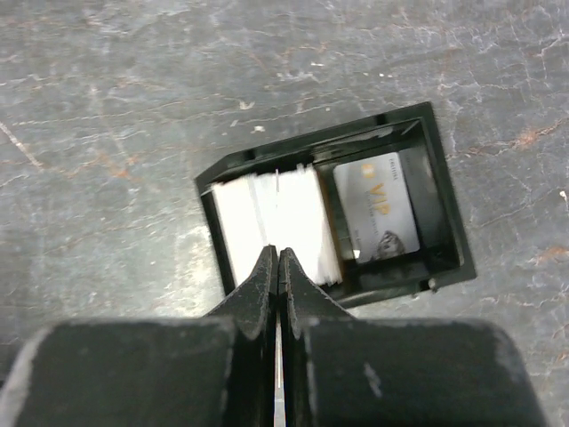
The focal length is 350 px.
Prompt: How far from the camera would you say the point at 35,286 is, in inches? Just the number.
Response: 12.9

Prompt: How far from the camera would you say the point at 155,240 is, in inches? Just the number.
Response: 12.6

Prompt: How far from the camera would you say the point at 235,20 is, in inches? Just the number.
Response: 12.4

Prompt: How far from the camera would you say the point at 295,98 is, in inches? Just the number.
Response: 12.3

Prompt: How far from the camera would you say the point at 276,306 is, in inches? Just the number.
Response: 3.6

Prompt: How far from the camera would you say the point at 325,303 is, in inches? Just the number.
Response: 3.5

